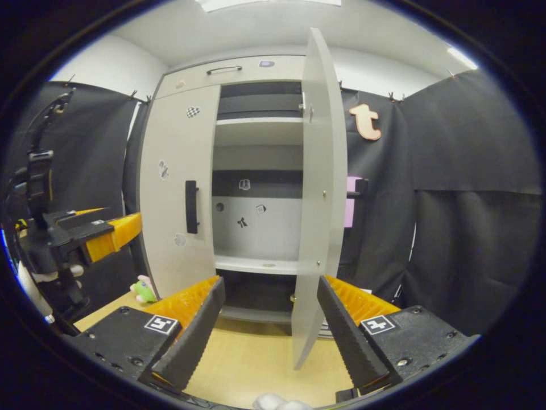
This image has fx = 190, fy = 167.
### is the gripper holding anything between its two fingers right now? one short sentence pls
No, the gripper's fingers are open and empty.

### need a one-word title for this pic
Cabinet

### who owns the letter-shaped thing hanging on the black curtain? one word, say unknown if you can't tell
Unknown

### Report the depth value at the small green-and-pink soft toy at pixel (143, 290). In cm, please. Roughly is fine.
Around 18 centimetres.

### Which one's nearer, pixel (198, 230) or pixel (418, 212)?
Pixel (198, 230).

